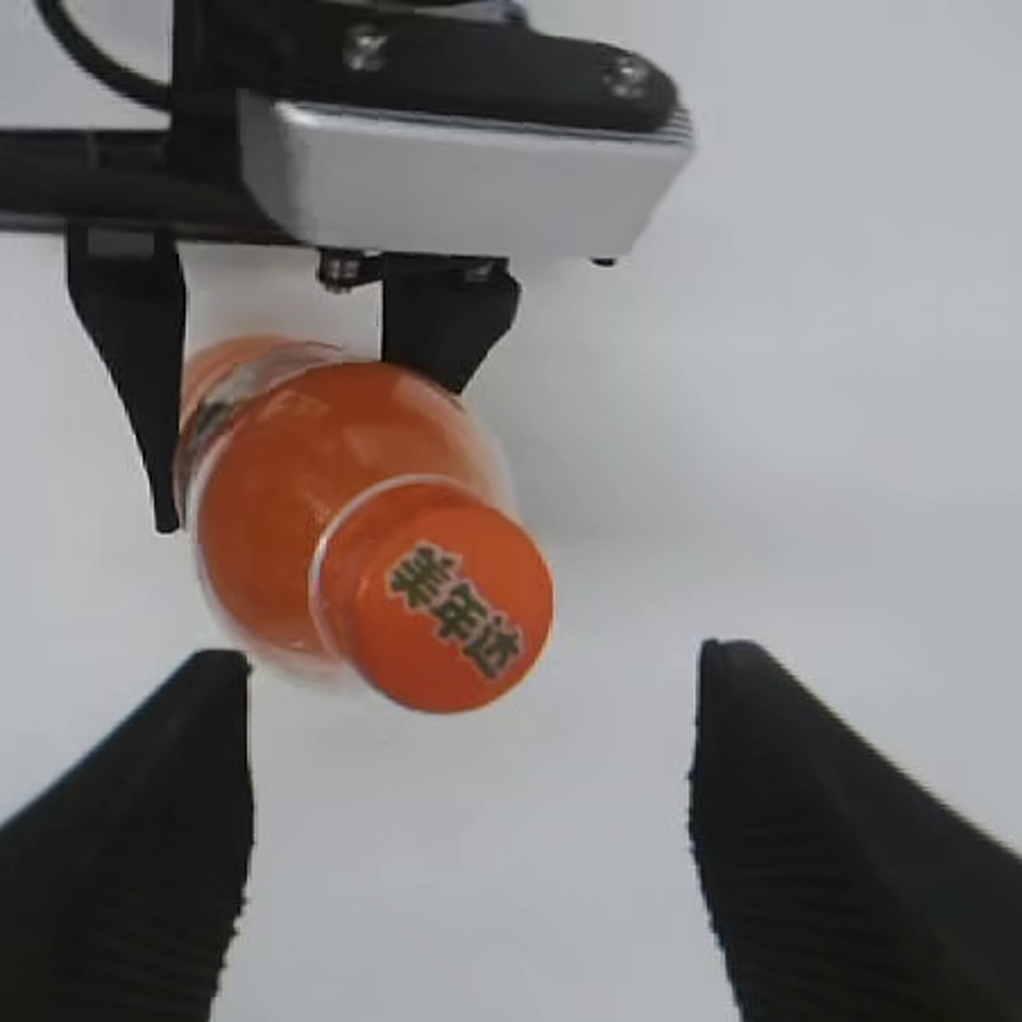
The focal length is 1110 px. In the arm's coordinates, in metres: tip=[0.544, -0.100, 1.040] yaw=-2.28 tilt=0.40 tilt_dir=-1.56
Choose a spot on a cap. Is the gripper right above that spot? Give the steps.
Cap: at (438, 594)
Going straight down, the gripper lands at: (411, 659)
Error right in the image ≈ 0.003 m
Error up in the image ≈ 0.008 m
Image right, in the arm's axes = (cos(yaw), sin(yaw)) = (cos(-2.28), sin(-2.28)) = (-0.651, -0.759)
Image up, in the arm's axes = (-sin(yaw), cos(yaw)) = (0.759, -0.651)
Move = error right × image right + error up × image up = 0.003 × (-0.651, -0.759) + 0.008 × (0.759, -0.651) = (0.004, -0.007) m
Goal = tip + move = (0.544, -0.100) + (0.004, -0.007) = (0.548, -0.107) m
Length of the move = √(0.004² + (-0.007)²) = 0.008 m
Lined up (within 0.02 m)? 0.008 < 0.02, so yes
